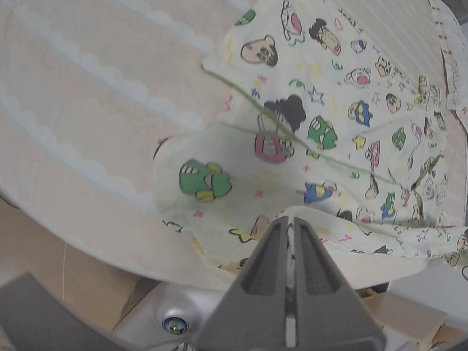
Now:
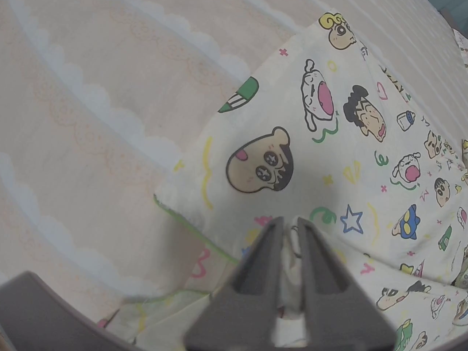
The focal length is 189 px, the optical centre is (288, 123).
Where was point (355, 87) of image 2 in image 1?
[317, 19]
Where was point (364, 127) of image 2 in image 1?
[324, 43]
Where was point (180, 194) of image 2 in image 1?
[216, 64]
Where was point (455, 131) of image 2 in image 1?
[412, 68]
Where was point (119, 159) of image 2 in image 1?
[179, 47]
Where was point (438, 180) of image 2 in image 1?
[390, 95]
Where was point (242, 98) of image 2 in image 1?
[246, 19]
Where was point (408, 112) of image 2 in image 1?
[360, 41]
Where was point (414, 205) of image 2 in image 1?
[366, 104]
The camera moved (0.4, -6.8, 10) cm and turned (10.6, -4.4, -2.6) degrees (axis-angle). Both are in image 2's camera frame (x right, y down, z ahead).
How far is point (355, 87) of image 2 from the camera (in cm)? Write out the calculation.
Match in image 1: (317, 19)
Lens distortion: too large to triangulate
Depth ≈ 18.2 cm
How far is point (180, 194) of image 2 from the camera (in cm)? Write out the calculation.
Match in image 1: (216, 64)
Lens distortion: too large to triangulate
Depth ≈ 9.3 cm
